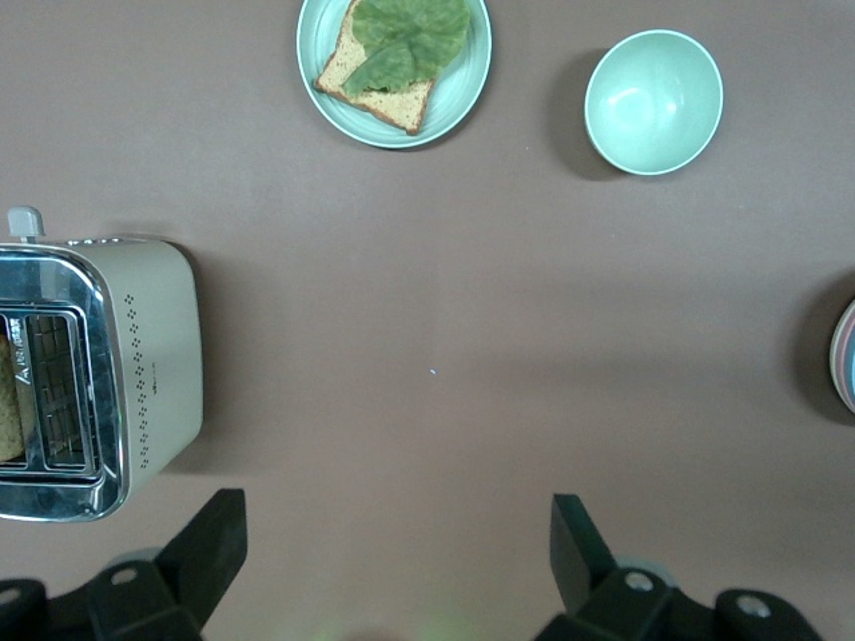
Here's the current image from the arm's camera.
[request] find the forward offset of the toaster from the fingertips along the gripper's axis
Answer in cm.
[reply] 26.6
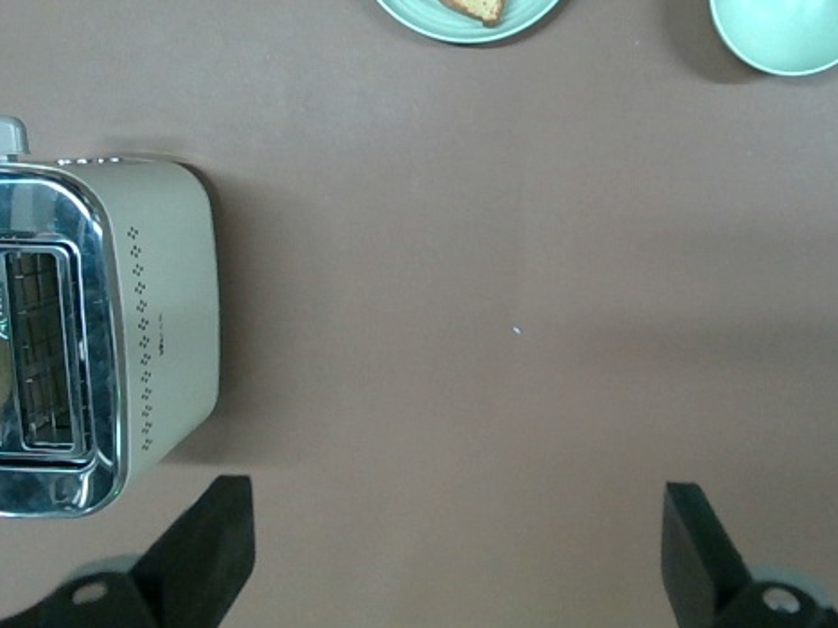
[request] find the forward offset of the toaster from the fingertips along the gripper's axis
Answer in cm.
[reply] 29.4
